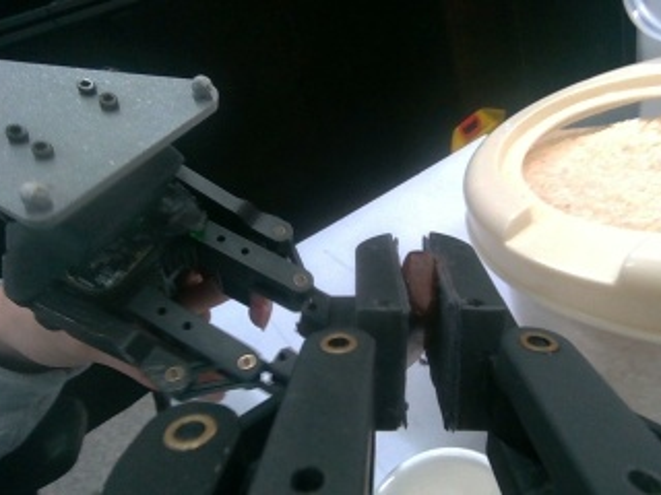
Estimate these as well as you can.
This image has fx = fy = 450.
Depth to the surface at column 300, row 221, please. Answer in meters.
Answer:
It's 1.391 meters away.
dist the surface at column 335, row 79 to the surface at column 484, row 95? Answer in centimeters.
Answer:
It comes to 57.2 centimeters.
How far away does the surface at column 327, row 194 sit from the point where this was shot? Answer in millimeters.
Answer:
That's 1395 millimeters.
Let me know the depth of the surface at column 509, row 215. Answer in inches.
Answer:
6.2 inches, roughly.
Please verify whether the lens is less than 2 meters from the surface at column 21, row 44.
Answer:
yes
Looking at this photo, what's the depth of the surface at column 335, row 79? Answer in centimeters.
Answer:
I'd say 127.3 centimeters.
